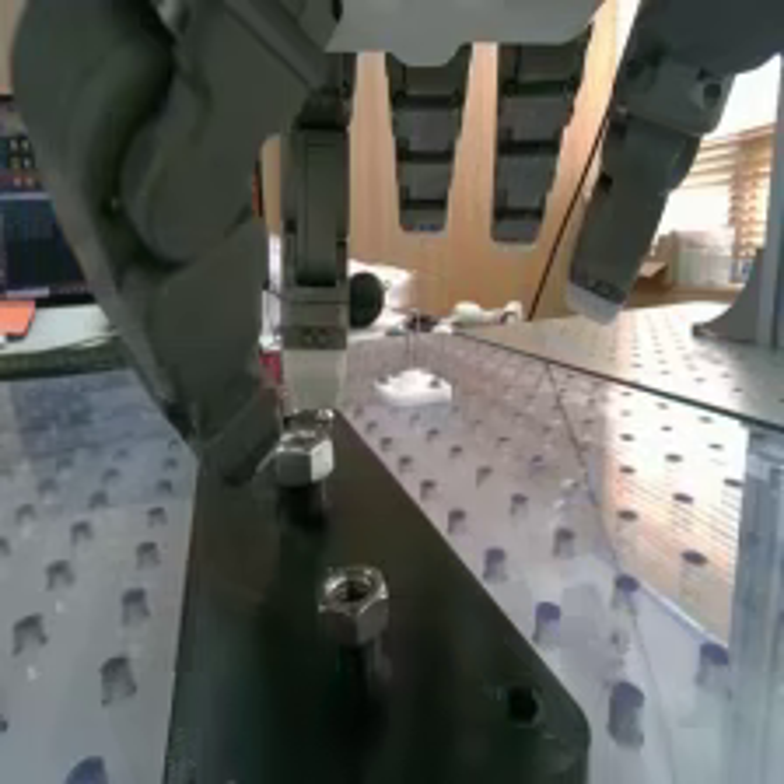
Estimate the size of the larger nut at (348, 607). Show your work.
Real size ≈ 1.2 cm
Edge pixels: (320, 607), (386, 607)
Size in the image = 386 - 320 = 66 px
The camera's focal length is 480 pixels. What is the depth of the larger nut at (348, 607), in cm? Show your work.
Distance = focal length × real size / size in the image = 480 × 1.2 / 66 = 8.7 cm
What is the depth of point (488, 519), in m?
0.159
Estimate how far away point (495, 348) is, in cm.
43.4
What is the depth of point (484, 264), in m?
2.934
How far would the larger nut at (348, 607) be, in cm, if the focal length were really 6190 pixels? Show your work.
Distance = focal length × real size / size in the image = 6190 × 1.2 / 66 = 112.5 cm
